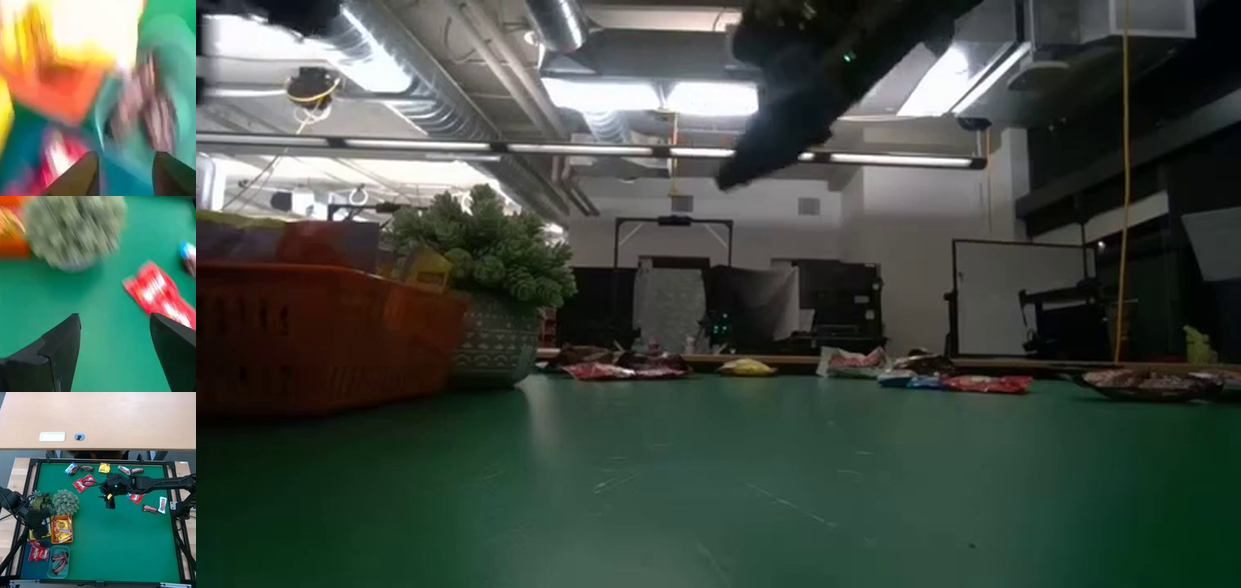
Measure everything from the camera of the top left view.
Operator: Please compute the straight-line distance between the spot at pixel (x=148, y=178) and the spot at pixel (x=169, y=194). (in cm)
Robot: 22.0 cm
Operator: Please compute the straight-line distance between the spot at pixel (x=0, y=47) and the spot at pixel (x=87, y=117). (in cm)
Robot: 7.3 cm
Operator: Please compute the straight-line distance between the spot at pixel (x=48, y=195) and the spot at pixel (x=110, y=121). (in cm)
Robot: 19.1 cm
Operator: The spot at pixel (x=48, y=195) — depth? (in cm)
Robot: 6.9 cm
